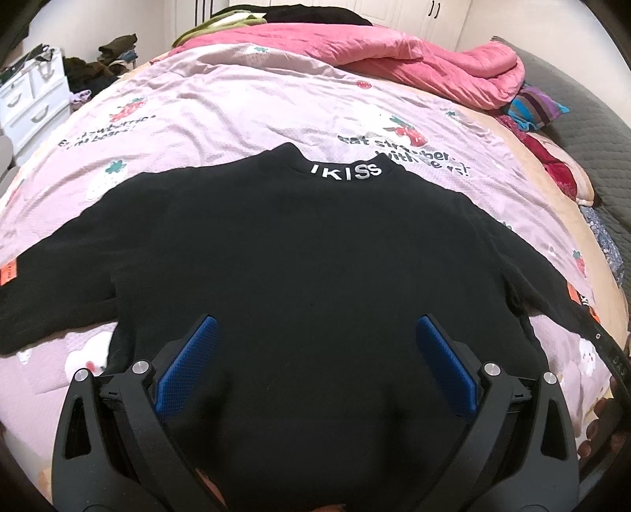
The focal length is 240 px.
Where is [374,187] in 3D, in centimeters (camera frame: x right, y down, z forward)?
(6.9, -7.4, 27.0)

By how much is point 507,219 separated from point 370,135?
0.890 ft

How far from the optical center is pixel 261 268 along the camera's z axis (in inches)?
7.29

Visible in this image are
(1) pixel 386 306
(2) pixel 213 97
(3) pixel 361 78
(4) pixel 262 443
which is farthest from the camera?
(3) pixel 361 78

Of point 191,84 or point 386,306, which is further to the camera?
point 191,84

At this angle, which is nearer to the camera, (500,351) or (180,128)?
(500,351)

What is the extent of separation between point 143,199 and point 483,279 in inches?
14.20

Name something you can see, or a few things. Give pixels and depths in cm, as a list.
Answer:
- pink quilt (414, 67): 68.4 cm
- pink strawberry-print cover (237, 102): 35.6 cm
- black sweater (308, 252): 20.3 cm

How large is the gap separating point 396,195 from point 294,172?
0.120 m

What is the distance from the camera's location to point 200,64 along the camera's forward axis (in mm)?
406

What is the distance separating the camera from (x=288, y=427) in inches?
4.53

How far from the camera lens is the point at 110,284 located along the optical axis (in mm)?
139

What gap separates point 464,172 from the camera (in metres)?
0.353

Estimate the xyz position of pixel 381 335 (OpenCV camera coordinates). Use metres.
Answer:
(0.049, 0.062, 0.166)

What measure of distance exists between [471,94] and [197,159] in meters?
1.118

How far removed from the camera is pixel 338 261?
0.202m

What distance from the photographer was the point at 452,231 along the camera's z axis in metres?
0.247

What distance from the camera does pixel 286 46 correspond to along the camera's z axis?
1.672 feet
